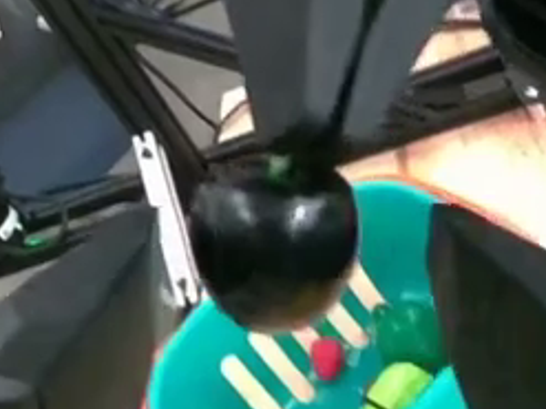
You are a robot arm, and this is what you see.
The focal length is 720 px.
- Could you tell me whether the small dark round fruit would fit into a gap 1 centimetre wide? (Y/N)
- N
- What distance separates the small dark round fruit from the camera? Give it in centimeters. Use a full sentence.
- Seen from the camera, the small dark round fruit lies at a depth of 9.9 centimetres.
